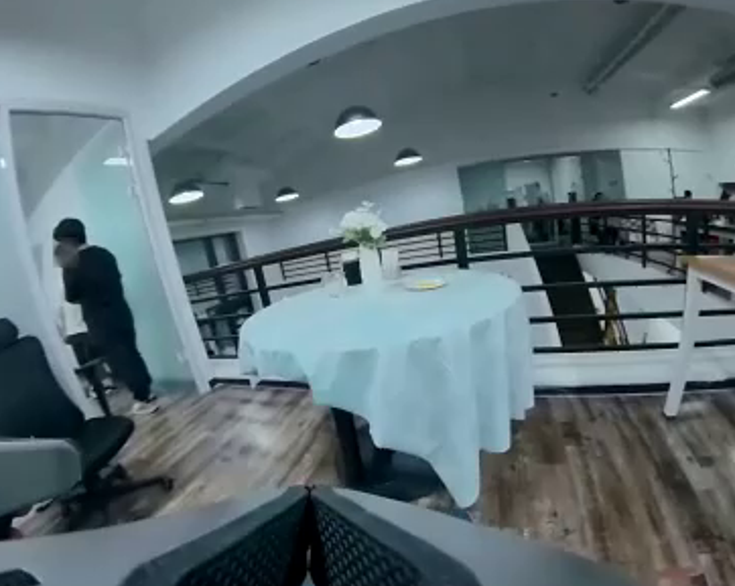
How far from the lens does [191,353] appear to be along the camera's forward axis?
216.1cm

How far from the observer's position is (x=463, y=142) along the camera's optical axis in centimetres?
518.3

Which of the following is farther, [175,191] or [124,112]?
[175,191]

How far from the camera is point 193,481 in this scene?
119.3 cm

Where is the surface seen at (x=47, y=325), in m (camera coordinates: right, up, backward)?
(-1.751, -0.122, -1.134)

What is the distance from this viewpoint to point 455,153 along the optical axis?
17.310 ft

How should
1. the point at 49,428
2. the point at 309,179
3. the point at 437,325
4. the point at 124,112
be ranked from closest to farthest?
the point at 437,325, the point at 49,428, the point at 124,112, the point at 309,179

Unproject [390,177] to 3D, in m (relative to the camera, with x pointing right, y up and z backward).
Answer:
(0.477, 2.220, -5.828)

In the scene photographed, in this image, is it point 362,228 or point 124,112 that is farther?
point 124,112

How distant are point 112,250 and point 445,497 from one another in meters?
2.846

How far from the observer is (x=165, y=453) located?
1.428 m

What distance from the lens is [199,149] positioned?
4.655 meters

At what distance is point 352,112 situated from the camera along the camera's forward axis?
10.044 ft

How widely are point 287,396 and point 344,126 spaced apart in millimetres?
2752

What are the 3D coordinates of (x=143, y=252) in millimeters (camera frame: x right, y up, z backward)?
(-1709, 364, -1980)

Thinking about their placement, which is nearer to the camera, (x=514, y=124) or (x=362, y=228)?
(x=362, y=228)

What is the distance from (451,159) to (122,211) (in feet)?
16.711

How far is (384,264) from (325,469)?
3.191 ft

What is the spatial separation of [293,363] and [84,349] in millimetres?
2999

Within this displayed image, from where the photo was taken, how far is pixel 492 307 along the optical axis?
787mm

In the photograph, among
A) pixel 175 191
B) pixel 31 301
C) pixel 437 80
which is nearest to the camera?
pixel 31 301

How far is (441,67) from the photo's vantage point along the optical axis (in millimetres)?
4117

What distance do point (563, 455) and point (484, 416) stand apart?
0.746m
